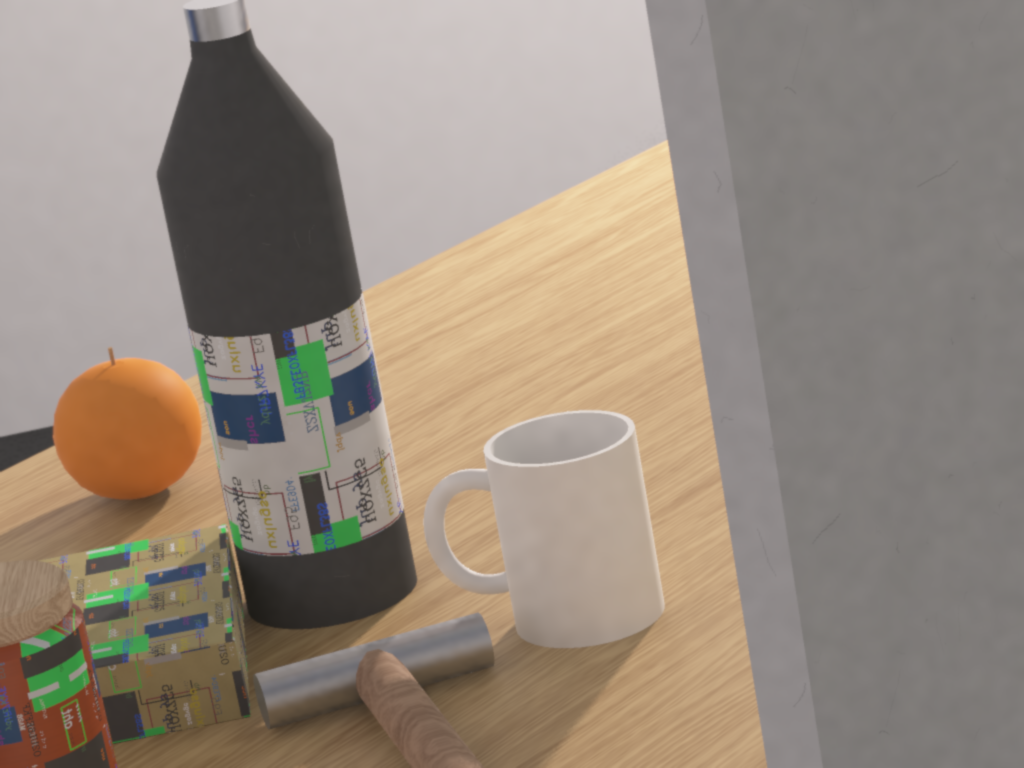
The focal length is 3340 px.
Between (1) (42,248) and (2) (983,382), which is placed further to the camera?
(1) (42,248)

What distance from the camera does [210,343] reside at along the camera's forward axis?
162.7 cm

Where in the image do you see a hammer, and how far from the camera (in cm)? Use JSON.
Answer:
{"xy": [387, 687], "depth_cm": 151.4}

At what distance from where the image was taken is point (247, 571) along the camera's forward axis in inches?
65.87

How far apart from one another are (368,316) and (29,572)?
0.730 m

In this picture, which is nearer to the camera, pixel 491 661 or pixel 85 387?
pixel 491 661

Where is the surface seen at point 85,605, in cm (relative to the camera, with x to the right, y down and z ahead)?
(-20.8, 10.8, 163.2)

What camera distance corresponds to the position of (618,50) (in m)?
4.643

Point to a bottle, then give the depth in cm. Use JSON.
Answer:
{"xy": [280, 337], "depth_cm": 161.3}

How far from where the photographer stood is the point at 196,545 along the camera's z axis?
66.37 inches

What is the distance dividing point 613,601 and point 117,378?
405 millimetres

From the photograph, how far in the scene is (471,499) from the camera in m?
1.799

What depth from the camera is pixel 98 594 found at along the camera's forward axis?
1.643m

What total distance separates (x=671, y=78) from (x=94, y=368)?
3.374ft

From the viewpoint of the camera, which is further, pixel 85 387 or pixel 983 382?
pixel 85 387

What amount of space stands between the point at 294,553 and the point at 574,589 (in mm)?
157

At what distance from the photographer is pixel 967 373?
0.990 metres

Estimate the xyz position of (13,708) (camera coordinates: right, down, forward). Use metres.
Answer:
(-0.210, 0.137, 1.410)

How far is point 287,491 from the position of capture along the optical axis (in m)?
1.638
